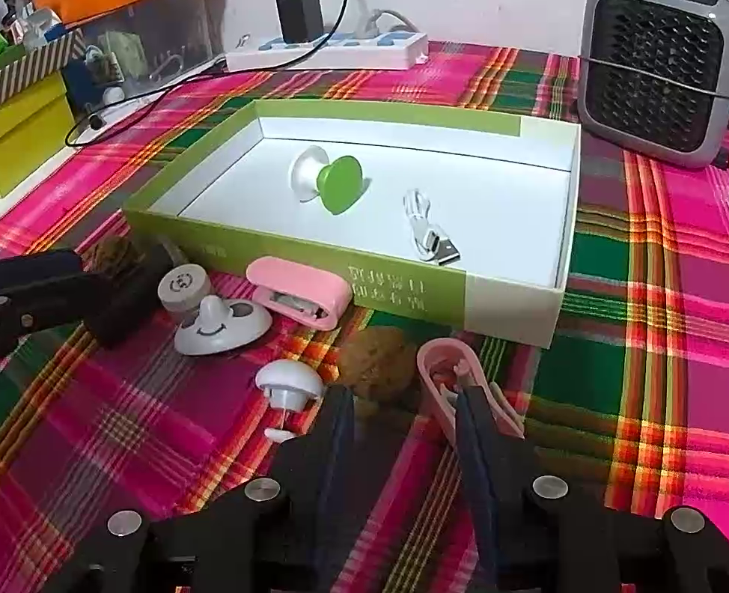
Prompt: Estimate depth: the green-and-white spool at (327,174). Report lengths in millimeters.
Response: 244 millimeters

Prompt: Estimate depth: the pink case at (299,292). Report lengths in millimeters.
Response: 195 millimeters

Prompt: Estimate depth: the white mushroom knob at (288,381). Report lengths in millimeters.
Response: 161 millimeters

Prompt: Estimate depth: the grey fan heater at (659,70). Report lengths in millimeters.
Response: 232 millimeters

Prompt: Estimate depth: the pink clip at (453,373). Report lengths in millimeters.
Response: 169 millimeters

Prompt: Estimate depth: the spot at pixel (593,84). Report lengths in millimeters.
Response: 274 millimeters

